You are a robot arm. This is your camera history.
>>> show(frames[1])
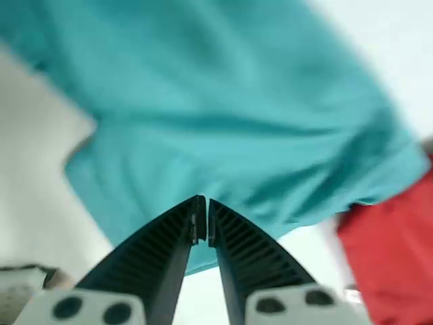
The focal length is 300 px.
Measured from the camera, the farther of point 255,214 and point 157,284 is point 255,214.
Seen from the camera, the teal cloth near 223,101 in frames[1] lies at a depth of 190 millimeters.
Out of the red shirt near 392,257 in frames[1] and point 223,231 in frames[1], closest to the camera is point 223,231 in frames[1].
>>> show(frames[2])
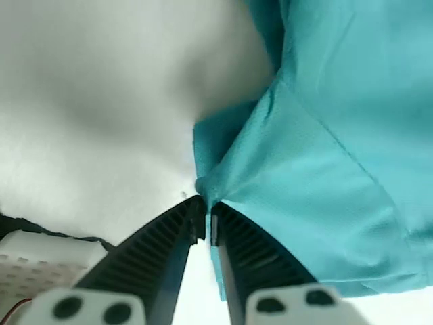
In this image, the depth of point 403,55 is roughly 124 millimeters.
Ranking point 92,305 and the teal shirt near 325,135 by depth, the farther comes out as the teal shirt near 325,135.
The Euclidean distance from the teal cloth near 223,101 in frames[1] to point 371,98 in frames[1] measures 93 millimeters.
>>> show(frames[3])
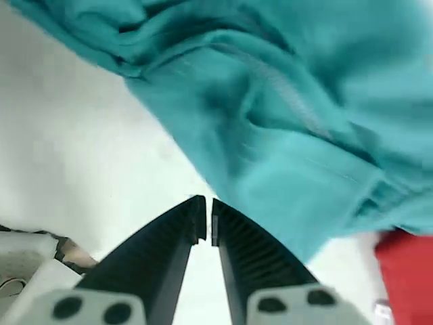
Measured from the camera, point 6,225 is 229 millimeters away.
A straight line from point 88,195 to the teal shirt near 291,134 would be 139 millimeters long.
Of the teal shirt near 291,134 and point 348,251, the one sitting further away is point 348,251.
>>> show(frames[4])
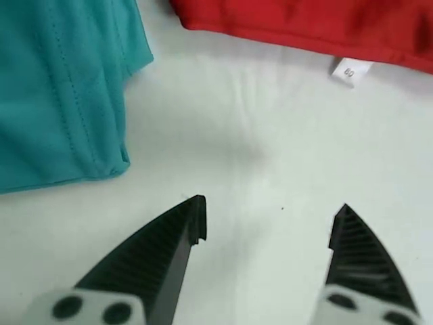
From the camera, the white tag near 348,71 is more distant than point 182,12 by 25 millimeters.
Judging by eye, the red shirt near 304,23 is 125 millimeters from the camera.
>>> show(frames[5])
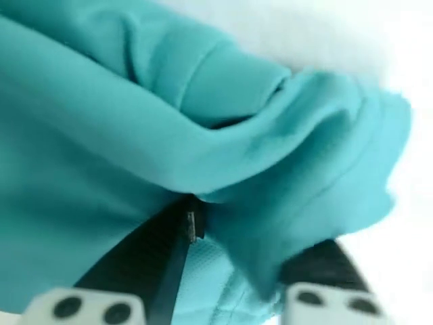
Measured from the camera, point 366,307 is 75 millimeters away.
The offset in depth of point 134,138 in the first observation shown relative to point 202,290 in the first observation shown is -47 millimeters.
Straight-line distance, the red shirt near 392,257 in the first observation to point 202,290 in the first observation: 142 millimeters.
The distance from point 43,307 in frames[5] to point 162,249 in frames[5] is 36 millimeters.
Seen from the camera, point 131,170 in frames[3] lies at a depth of 189 millimeters.
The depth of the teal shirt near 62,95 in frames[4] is 136 millimeters.
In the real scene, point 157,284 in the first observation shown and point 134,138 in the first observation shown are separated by 131 millimeters, point to point.
